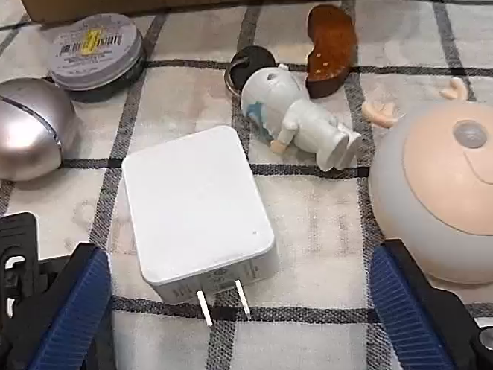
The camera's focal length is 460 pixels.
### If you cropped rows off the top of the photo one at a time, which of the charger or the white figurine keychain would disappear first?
the white figurine keychain

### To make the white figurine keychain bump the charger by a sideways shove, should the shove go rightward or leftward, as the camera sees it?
leftward

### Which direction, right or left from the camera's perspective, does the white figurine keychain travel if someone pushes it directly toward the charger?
left

